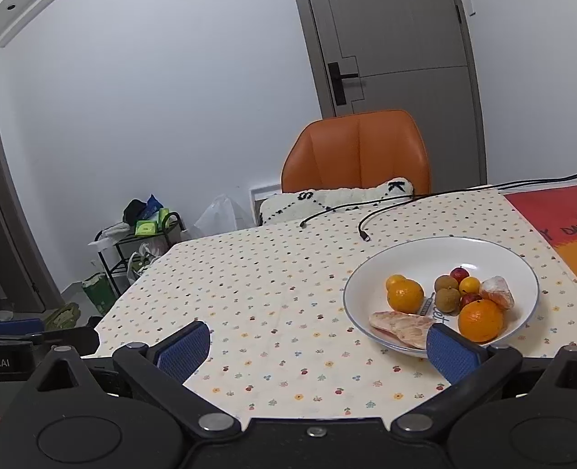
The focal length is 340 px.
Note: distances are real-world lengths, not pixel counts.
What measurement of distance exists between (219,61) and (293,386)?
183.9 centimetres

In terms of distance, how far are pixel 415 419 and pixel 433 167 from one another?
192.5 centimetres

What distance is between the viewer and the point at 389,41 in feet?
4.998

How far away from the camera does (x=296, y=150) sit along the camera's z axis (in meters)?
1.080

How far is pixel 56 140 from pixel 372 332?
2.641m

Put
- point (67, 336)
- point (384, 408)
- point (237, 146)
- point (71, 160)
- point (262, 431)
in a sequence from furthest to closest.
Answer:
point (71, 160) → point (237, 146) → point (384, 408) → point (67, 336) → point (262, 431)

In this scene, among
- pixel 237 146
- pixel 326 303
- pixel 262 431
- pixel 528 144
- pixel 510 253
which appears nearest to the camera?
pixel 262 431

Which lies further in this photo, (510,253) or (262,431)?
(510,253)

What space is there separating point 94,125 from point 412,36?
2045 mm

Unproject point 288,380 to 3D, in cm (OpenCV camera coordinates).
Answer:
(-0.1, 14.1, 30.7)

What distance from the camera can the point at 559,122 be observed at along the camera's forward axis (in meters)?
0.859

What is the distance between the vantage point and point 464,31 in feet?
4.620

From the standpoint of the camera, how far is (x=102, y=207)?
219.5 cm

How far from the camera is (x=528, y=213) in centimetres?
47.8

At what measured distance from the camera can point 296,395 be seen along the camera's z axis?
28.7 centimetres

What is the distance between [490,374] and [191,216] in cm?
215.7

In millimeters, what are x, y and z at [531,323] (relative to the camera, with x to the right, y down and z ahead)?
(244, 89, 269)

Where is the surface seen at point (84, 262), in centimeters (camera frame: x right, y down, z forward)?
(-168.6, 21.4, 242.8)

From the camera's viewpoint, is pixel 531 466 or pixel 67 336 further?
pixel 67 336

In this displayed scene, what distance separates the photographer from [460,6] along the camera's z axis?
1.348 metres

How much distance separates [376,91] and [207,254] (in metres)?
1.411

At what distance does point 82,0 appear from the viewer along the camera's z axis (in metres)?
1.589

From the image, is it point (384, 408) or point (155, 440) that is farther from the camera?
point (384, 408)
